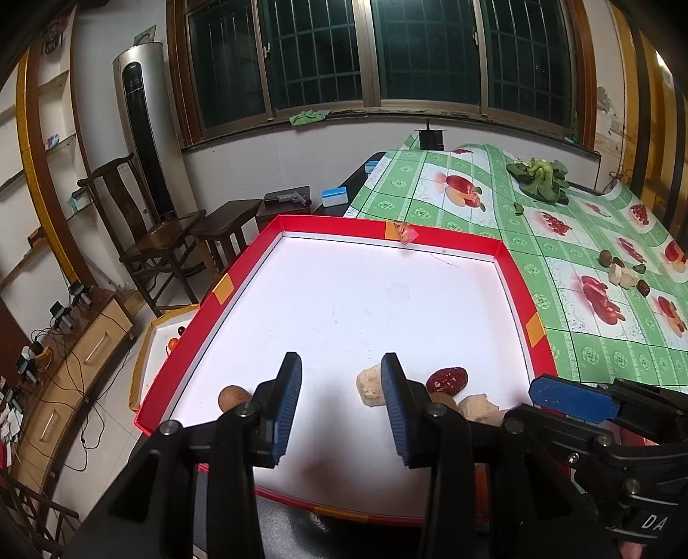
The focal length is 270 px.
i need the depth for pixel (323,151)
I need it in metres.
1.344 metres.
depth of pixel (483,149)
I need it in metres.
0.514 metres.
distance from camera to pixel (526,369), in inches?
6.4 inches.
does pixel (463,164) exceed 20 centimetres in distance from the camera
Yes.
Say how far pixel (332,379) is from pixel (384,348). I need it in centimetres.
4.5 centimetres.
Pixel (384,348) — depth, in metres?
0.188 metres.
